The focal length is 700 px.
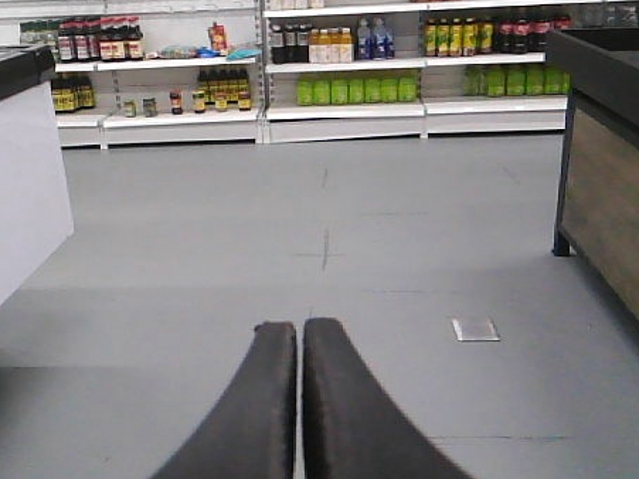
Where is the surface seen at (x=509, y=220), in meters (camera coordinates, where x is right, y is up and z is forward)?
(0.737, 0.076, 2.777)

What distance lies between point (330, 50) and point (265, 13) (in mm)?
411

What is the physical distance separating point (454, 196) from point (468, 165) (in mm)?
478

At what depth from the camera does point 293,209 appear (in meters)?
2.976

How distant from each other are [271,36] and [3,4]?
162.7 cm

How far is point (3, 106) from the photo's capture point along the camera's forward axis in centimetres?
153.4

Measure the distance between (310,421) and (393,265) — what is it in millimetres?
2346

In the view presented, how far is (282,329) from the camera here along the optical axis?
11.4cm

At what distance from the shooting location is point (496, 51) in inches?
155.63

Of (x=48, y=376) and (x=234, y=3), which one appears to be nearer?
(x=48, y=376)

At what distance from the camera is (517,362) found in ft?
6.144

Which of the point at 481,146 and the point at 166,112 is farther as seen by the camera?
the point at 166,112

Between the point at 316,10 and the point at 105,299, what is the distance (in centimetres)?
218.4

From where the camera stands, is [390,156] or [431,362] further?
[390,156]

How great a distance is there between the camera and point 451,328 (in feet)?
6.691

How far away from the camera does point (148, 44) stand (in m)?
4.164

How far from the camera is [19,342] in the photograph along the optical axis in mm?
2045

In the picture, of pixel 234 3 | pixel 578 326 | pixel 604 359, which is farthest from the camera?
pixel 234 3

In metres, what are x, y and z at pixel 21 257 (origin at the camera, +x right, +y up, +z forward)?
(-0.701, -0.042, 1.639)

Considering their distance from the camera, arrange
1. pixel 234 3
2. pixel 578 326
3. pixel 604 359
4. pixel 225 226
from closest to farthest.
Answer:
pixel 604 359 < pixel 578 326 < pixel 225 226 < pixel 234 3

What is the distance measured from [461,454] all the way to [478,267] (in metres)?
0.950

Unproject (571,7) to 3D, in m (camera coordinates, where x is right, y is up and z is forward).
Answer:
(1.400, 1.293, 3.922)

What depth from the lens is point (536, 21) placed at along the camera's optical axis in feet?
12.713
